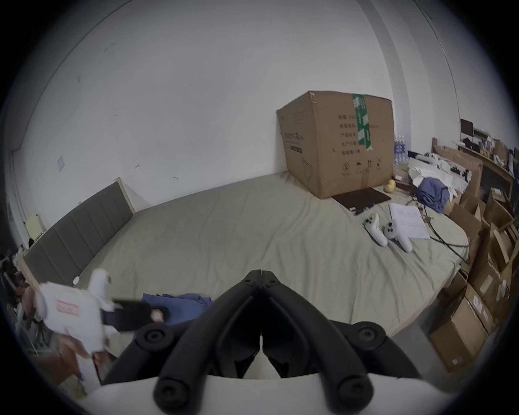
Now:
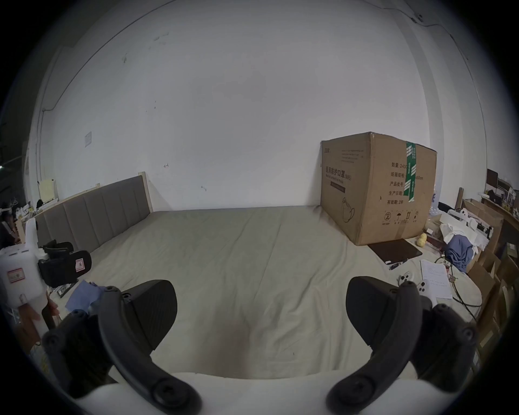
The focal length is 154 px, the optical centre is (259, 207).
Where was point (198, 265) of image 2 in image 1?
[178, 243]
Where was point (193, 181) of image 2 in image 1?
[164, 174]
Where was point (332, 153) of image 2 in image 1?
[286, 119]
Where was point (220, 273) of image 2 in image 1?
[196, 244]
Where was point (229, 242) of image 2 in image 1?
[203, 218]
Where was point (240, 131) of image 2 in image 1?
[198, 117]
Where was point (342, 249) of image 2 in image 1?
[305, 204]
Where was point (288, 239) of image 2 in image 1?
[254, 204]
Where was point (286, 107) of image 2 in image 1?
[237, 85]
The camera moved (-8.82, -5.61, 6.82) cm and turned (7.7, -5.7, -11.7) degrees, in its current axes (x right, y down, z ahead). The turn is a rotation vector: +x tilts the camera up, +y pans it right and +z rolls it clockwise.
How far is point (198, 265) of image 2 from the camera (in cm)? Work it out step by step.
Match in image 1: (178, 243)
Lens distortion: too large to triangulate
Estimated depth ≈ 53.8 cm
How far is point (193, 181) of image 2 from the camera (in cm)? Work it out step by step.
Match in image 1: (164, 174)
Lens distortion: too large to triangulate
Estimated depth ≈ 116.1 cm
